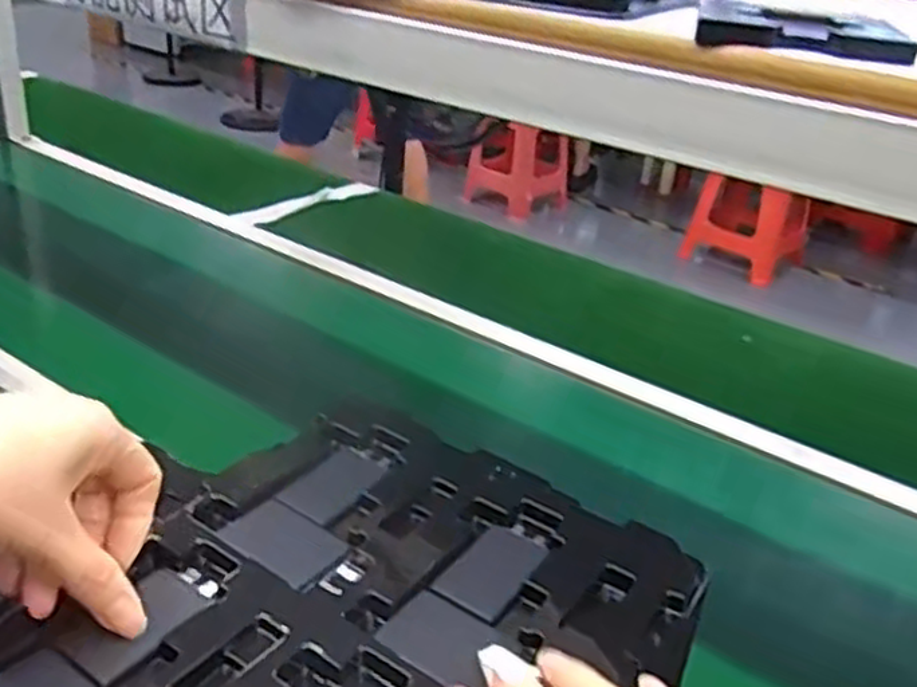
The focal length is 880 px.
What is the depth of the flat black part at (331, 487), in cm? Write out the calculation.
Opposite edges: (275, 497), (387, 468)
Actual size ≈ 5.9 cm
Size in the image = sqrt((387 - 275)^2 + (497 - 468)^2) = 116 px
Depth = focal length * actual size / size in the image = 880 * 5.9 / 116 = 44.8 cm
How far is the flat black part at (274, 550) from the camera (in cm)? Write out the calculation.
Opposite edges: (217, 532), (346, 549)
Actual size ≈ 6.0 cm
Size in the image = sqrt((346 - 217)^2 + (549 - 532)^2) = 130 px
Depth = focal length * actual size / size in the image = 880 * 6.0 / 130 = 40.6 cm
